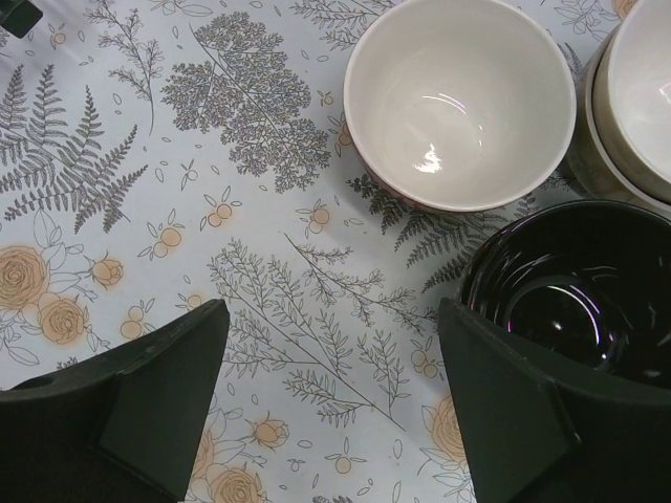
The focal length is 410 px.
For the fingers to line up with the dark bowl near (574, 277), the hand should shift thirteen centimetres to the right.
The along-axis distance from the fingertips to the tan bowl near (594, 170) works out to nine centimetres.
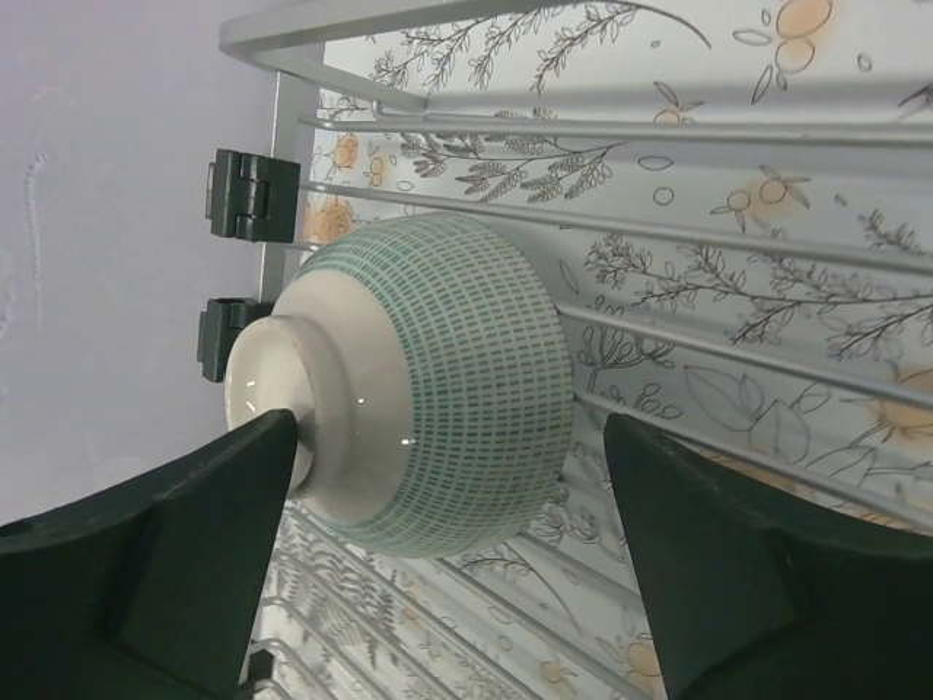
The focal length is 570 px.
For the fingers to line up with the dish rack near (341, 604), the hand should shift six centimetres to the left.
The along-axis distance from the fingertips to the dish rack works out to one centimetre.
